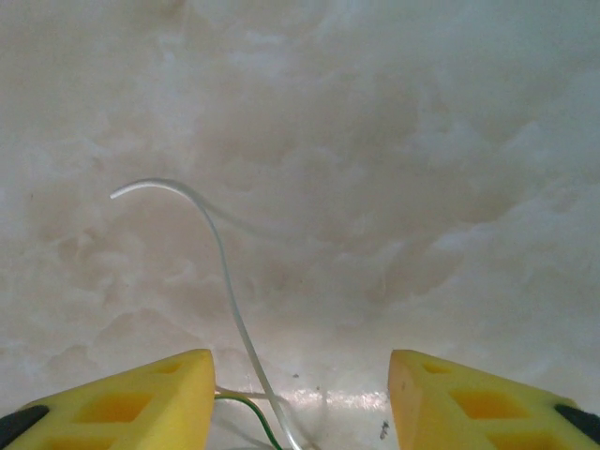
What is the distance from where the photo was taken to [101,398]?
0.224 ft

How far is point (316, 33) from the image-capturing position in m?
0.111

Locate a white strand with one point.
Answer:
(224, 264)

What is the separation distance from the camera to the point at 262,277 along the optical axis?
0.399ft

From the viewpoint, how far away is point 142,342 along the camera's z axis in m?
0.132

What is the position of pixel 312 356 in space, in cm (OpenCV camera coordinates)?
(0.4, 4.2, 12.1)

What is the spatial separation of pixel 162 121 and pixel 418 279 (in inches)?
3.84

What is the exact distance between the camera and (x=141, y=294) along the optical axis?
13.0 centimetres

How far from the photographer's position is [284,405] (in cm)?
12.5

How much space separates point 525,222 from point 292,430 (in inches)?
3.93

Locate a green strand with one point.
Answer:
(265, 424)

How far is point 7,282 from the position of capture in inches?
5.50

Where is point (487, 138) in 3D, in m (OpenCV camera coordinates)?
(0.054, -0.026, 0.106)

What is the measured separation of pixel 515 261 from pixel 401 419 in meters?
0.057

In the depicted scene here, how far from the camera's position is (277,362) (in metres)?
0.124

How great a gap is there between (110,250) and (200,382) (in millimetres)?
72
